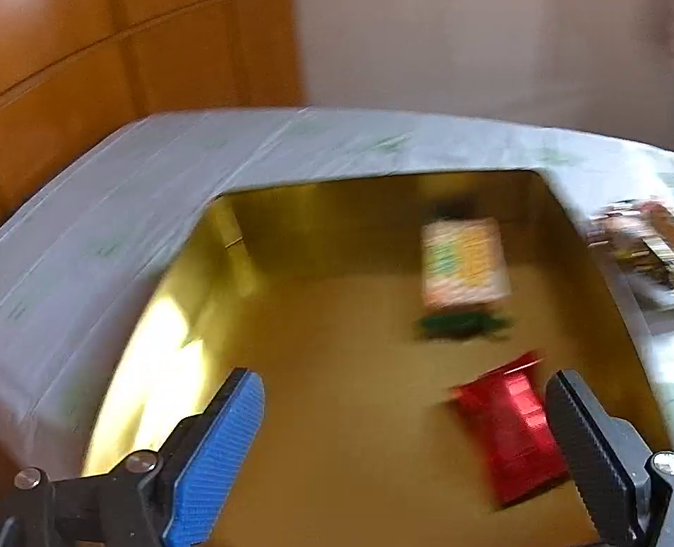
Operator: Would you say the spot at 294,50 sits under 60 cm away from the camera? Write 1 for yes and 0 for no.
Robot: 0
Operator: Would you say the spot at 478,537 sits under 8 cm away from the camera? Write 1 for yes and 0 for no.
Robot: 0
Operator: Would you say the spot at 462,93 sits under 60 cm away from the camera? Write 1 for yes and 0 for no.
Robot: 0
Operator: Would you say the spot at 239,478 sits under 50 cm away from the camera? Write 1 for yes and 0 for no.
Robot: 1
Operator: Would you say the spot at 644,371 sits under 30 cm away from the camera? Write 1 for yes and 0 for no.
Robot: 1
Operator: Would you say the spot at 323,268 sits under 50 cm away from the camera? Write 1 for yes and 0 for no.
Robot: 1
